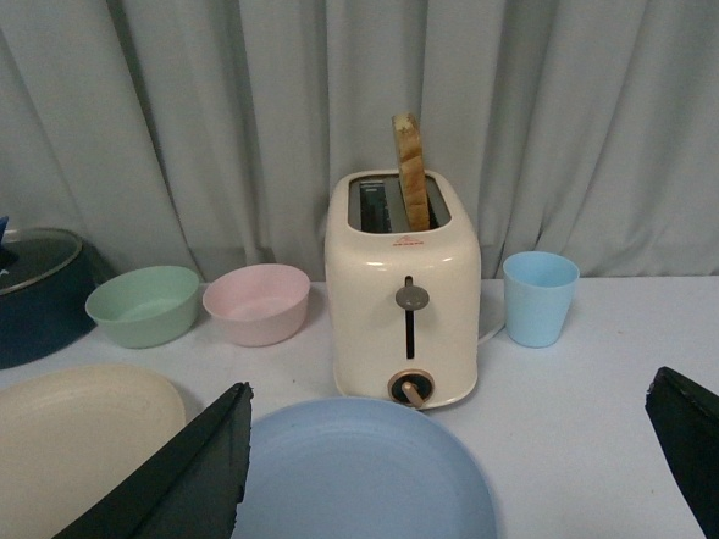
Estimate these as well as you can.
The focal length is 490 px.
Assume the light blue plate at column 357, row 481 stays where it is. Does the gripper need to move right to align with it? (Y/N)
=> N
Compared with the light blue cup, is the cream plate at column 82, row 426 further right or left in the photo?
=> left
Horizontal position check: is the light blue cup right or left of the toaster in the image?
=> right
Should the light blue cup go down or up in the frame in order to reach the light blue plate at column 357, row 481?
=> down
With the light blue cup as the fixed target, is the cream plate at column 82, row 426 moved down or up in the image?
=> up
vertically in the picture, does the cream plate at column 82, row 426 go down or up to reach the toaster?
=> up
